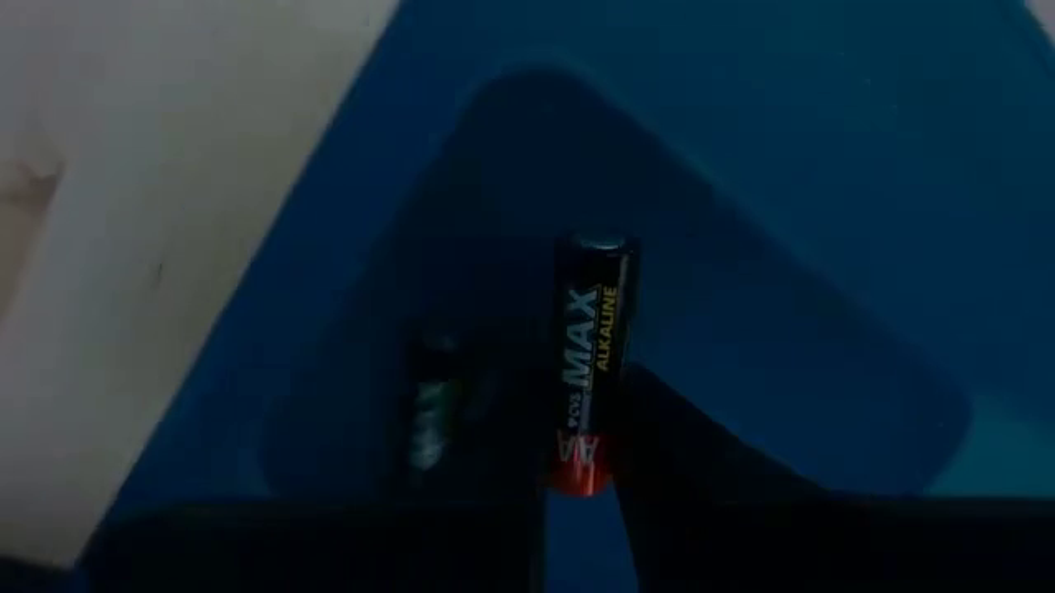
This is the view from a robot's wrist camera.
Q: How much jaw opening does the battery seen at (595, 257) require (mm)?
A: 11 millimetres, roughly.
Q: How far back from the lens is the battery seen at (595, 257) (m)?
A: I'd estimate 0.080 metres.
